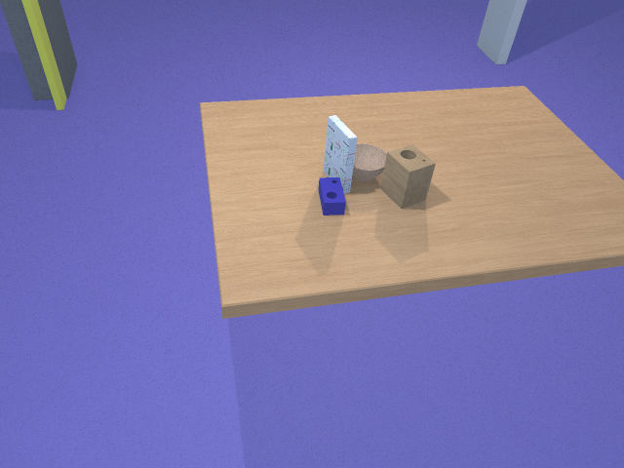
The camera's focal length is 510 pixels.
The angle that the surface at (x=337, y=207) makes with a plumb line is 2°.
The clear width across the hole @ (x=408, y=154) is 2.7 centimetres.
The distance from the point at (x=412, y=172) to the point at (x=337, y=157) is 12.9 centimetres.
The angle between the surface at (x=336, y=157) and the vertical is 0°.
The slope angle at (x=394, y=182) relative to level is 90°.
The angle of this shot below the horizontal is 43°.
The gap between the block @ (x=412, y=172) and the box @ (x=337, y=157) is 5.7 centimetres.
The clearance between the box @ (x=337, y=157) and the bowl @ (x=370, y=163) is 0.6 centimetres.
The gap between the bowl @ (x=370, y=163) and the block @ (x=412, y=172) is 0.6 centimetres.
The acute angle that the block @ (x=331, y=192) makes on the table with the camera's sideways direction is 83°.
